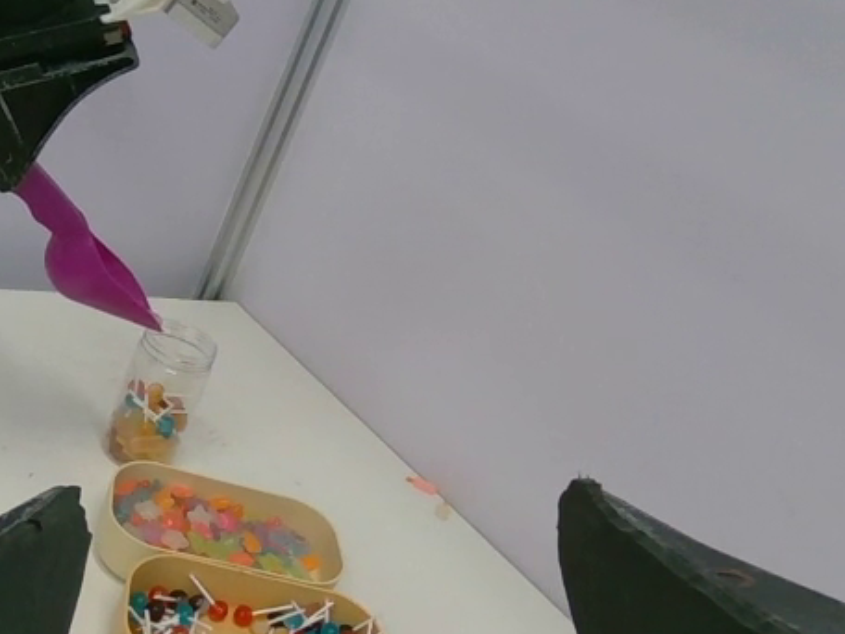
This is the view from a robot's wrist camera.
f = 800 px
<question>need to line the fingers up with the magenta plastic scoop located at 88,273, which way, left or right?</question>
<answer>Hmm, left.</answer>
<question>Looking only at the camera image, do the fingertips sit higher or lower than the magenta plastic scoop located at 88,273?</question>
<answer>In the camera image, the fingertips appear lower than the magenta plastic scoop located at 88,273.</answer>
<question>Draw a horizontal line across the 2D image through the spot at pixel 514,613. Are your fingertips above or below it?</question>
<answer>The fingertips appear above the spot at pixel 514,613 in the 2D image.</answer>
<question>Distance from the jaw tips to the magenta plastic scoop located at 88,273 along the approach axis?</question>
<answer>The magenta plastic scoop located at 88,273: 33.6 cm.</answer>
